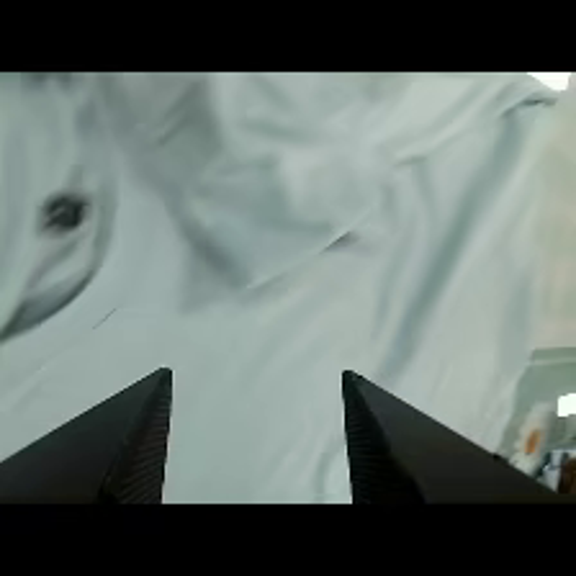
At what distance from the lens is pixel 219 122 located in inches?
13.46

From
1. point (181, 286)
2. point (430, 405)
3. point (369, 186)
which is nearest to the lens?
point (181, 286)

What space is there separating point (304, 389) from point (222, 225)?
0.488 ft

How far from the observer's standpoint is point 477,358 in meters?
0.626

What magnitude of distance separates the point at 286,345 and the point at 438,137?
0.214 m

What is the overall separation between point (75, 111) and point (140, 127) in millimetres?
34

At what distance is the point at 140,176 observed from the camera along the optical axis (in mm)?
313

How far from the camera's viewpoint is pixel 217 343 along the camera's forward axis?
0.377m

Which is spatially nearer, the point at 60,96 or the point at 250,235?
the point at 60,96

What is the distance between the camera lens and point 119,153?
0.302 m

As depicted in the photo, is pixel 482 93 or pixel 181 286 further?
pixel 482 93

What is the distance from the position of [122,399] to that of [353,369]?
394 millimetres

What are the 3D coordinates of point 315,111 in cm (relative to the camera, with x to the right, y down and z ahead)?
(3.0, -11.8, 39.2)

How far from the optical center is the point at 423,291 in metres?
0.527

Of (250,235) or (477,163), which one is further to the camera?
(477,163)

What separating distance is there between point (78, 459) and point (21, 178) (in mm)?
225

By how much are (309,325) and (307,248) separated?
5.6cm

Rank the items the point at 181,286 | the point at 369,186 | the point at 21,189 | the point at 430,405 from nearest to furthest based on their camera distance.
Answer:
the point at 21,189 < the point at 181,286 < the point at 369,186 < the point at 430,405

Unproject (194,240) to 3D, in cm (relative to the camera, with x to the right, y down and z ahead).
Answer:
(-4.1, -3.2, 34.6)

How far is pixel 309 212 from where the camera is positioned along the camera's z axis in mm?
406

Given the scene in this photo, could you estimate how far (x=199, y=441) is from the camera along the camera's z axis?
1.263 feet

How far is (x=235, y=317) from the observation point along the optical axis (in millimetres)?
382

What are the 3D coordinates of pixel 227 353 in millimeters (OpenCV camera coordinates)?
(-25, 35, 384)
